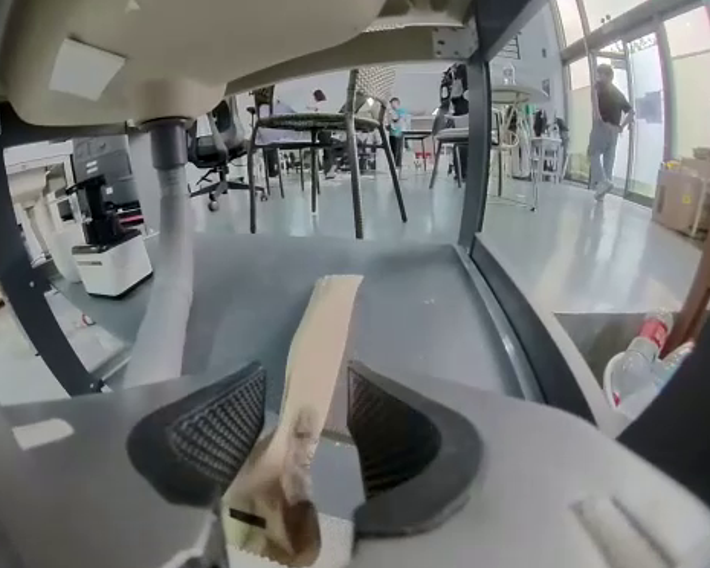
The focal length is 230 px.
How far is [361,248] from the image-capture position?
0.310m

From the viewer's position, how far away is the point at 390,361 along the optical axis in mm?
155

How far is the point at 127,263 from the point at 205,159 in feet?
4.516

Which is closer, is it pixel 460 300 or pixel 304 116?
pixel 460 300

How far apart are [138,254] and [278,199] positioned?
1.387m

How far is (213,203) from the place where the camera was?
1184 millimetres

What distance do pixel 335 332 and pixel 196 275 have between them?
195 millimetres

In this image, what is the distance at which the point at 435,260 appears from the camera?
28.6 centimetres

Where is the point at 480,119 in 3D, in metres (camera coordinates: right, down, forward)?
(0.167, -0.196, 0.239)

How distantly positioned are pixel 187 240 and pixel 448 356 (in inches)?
9.94

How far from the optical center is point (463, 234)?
0.323 metres

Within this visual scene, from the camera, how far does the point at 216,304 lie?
0.192 meters

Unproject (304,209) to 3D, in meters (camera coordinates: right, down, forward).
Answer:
(-0.256, -0.386, 1.140)

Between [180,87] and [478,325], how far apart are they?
0.344 m

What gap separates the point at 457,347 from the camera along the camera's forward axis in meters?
0.166

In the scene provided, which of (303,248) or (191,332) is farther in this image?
(303,248)

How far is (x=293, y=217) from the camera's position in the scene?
99.5 cm

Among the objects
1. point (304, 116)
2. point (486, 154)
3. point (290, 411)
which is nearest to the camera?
point (290, 411)

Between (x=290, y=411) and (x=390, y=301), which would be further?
(x=390, y=301)

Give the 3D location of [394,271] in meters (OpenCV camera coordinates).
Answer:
(0.044, -0.014, 0.260)

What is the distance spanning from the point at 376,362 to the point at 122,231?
0.995 feet

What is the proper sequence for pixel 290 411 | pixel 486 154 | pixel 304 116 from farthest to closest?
pixel 304 116
pixel 486 154
pixel 290 411

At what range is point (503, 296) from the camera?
208mm
